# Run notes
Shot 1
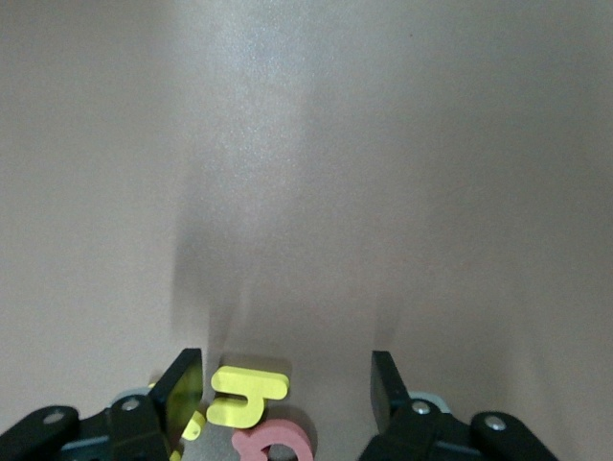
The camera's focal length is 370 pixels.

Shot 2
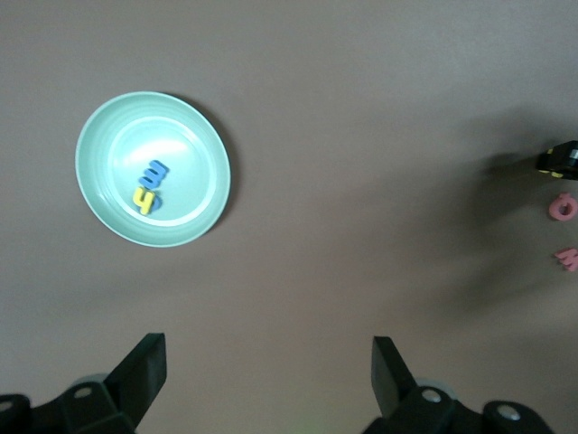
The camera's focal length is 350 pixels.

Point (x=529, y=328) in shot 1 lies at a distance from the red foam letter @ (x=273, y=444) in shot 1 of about 127 millimeters.
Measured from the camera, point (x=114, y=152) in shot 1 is 172 millimeters away.
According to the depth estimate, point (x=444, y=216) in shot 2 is 487 millimeters from the camera.
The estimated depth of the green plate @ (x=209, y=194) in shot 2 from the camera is 471 millimeters.
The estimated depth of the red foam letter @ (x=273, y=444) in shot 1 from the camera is 168 millimeters.
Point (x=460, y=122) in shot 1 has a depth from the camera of 169 millimeters.
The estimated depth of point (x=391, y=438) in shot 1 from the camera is 91 millimeters.
